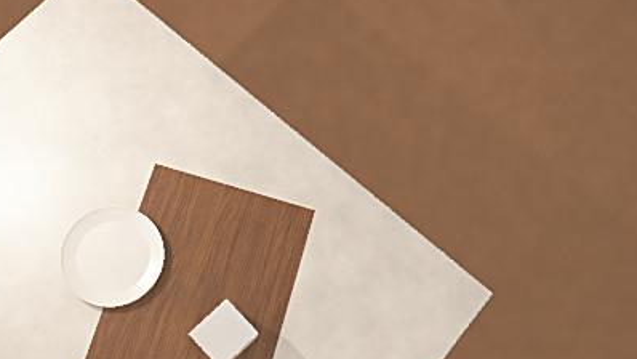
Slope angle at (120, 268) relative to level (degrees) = 0
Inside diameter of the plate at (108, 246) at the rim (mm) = 169
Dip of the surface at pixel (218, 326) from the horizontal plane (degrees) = 0
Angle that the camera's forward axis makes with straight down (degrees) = 19
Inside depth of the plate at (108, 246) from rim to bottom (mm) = 10
